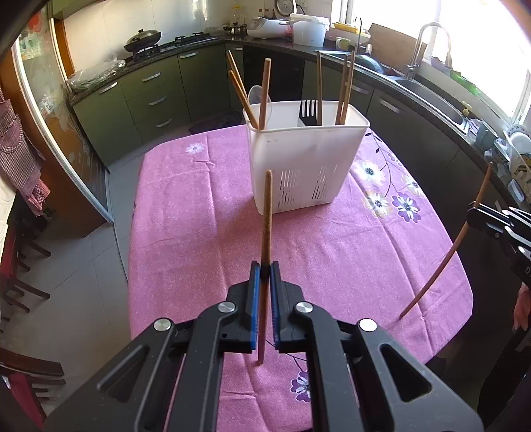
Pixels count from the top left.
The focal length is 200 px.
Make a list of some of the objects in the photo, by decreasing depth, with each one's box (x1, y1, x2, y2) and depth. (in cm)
white plastic basket: [244, 101, 370, 214]; 24.0 cm
black fork: [299, 100, 318, 126]; 23.7 cm

